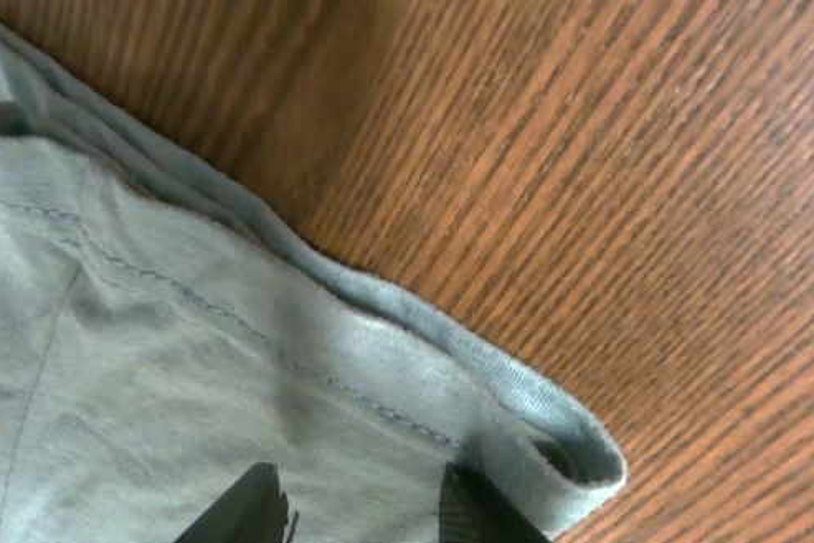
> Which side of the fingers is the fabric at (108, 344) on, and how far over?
left by 0.054 m
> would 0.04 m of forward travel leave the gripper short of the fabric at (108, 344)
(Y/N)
N
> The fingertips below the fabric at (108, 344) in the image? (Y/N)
Y
